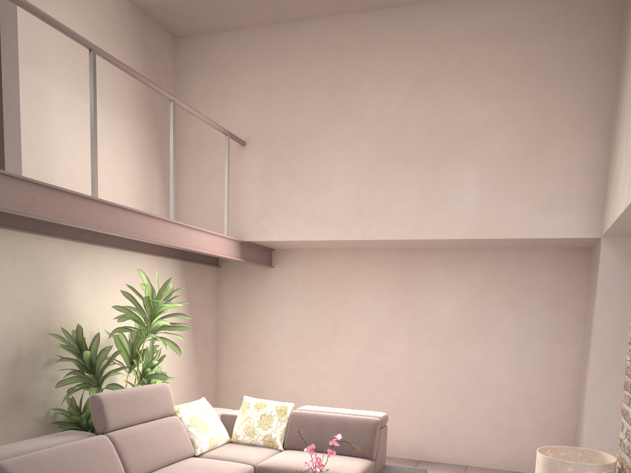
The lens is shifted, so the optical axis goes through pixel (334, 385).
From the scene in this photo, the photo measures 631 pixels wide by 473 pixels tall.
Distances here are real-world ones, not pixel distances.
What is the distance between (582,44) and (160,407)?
4439mm

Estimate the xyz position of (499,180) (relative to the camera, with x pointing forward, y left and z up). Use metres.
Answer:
(4.84, -1.43, 1.78)

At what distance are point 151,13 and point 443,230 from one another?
341 cm

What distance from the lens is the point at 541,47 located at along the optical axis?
4.63 m

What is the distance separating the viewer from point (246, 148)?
5569 mm

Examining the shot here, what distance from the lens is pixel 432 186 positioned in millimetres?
5029

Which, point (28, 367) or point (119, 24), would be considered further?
point (119, 24)

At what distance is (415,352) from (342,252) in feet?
4.41

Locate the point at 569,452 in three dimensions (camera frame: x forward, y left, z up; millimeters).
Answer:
(3112, -1307, -372)

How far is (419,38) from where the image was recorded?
16.2ft

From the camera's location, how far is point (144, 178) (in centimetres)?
539

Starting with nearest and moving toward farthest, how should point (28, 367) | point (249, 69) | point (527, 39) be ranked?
point (28, 367), point (527, 39), point (249, 69)

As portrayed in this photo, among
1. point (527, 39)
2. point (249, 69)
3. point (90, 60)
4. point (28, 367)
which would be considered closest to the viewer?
point (90, 60)

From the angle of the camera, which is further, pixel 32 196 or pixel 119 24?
pixel 119 24

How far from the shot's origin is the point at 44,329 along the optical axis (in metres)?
4.28

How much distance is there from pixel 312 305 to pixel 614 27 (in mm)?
3627

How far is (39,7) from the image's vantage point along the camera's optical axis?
4.14m

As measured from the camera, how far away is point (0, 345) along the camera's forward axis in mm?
3939

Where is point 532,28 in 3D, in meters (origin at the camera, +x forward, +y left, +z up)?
(4.63, -1.64, 2.97)

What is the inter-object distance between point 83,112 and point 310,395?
11.3 feet

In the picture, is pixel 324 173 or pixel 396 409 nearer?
pixel 324 173

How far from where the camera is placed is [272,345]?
21.2 ft

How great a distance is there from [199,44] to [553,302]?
4.36 metres
